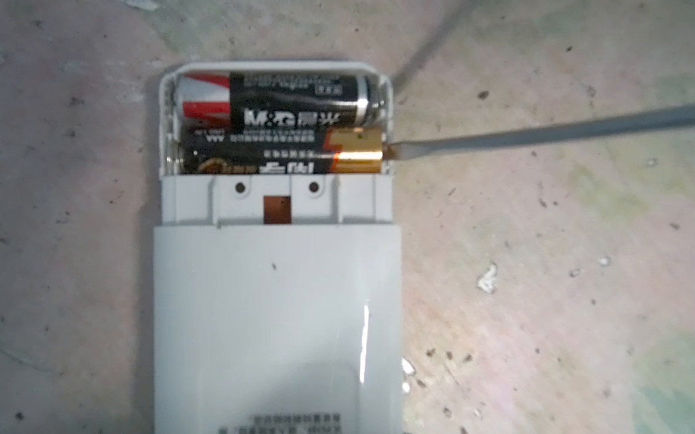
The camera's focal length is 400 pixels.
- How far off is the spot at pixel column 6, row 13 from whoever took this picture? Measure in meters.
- That's 0.086m.
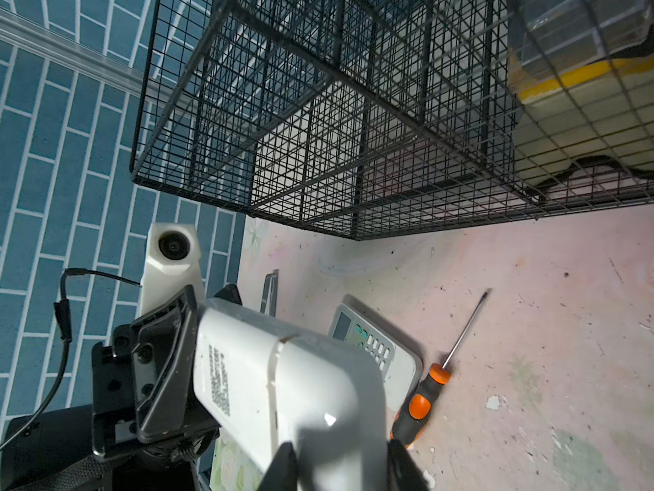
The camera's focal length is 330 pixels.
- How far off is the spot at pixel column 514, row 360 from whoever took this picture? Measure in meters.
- That's 0.248m.
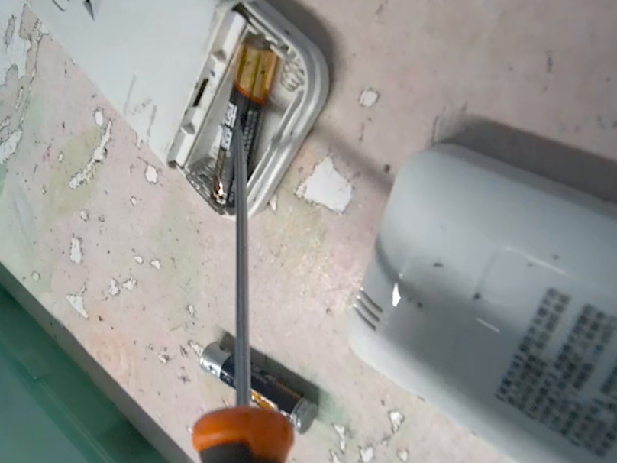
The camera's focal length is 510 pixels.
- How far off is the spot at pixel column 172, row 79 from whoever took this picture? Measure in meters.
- That's 0.152m.
